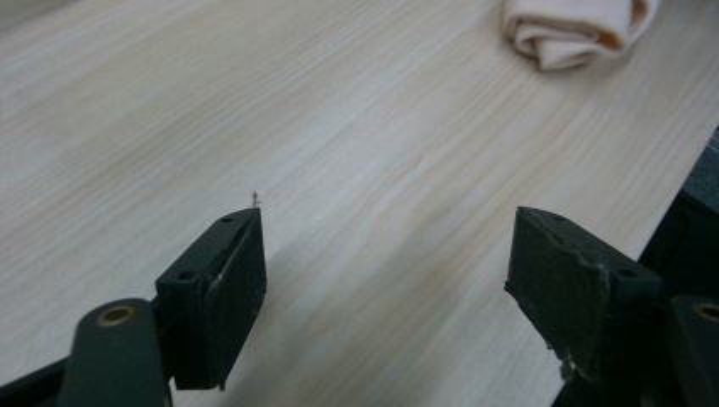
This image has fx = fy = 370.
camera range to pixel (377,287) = 11.6 cm.
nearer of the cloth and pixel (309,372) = Pixel (309,372).
